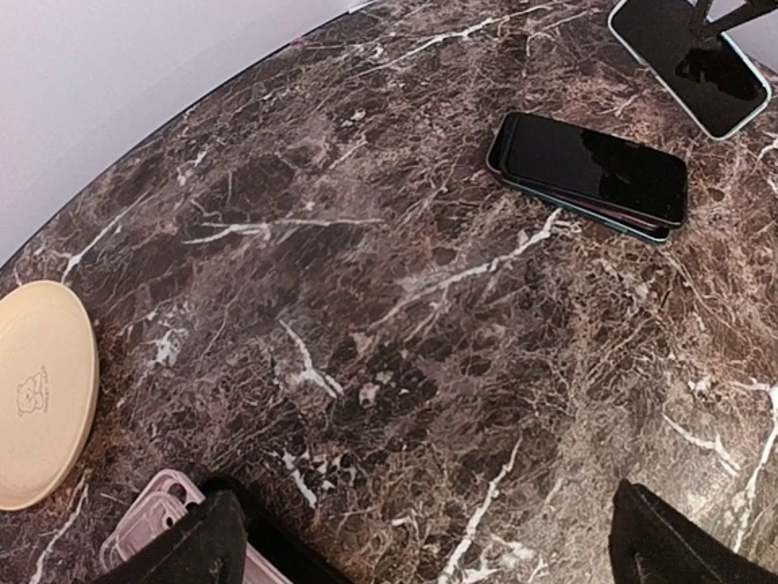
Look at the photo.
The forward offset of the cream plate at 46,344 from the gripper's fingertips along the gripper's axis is 8 inches.
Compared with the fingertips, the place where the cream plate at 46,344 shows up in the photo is higher.
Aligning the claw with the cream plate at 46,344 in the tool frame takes 13 inches left and 4 inches down.
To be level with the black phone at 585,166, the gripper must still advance 11 inches.
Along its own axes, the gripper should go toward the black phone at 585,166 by 5 inches right and 1 inch up.
